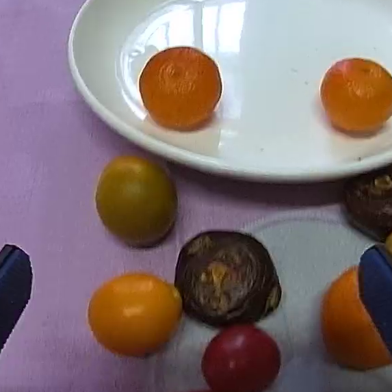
Operator: Tell me the width of the greenish citrus @ (137, 200) in the real world. Report lengths in centimeters. Just the number.
Robot: 3.8
